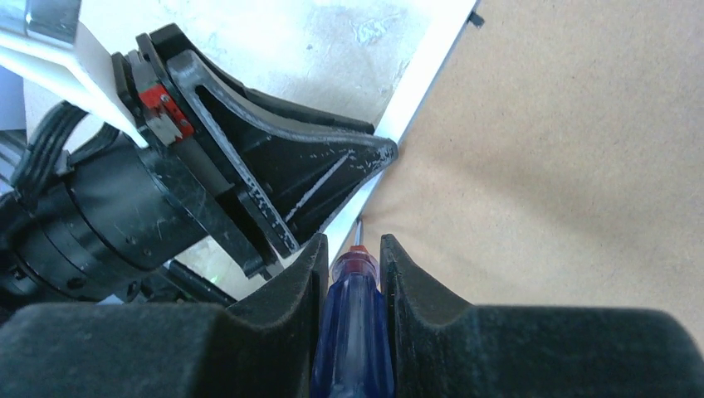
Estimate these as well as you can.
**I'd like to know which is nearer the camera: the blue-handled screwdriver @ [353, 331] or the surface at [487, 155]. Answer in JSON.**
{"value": "blue-handled screwdriver @ [353, 331]"}

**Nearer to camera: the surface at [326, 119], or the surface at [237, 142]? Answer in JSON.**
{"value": "surface at [237, 142]"}

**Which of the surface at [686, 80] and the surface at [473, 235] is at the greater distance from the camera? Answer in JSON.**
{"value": "surface at [473, 235]"}

